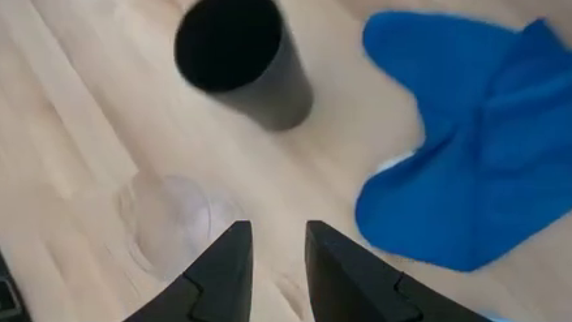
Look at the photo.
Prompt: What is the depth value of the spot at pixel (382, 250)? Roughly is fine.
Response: 34 centimetres

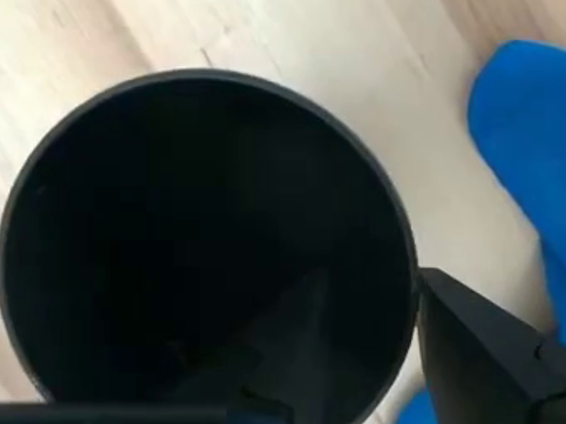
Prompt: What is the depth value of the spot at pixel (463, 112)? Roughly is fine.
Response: 21 centimetres

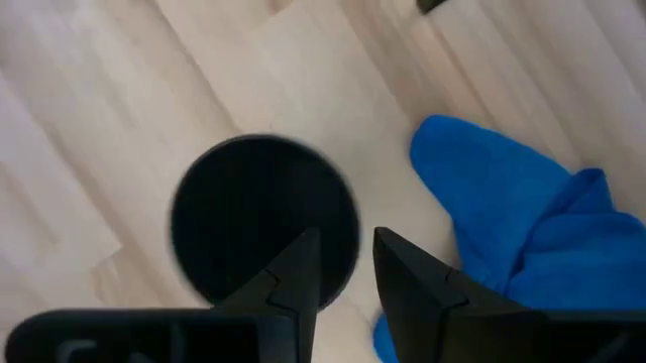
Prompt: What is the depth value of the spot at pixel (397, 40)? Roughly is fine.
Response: 24 centimetres

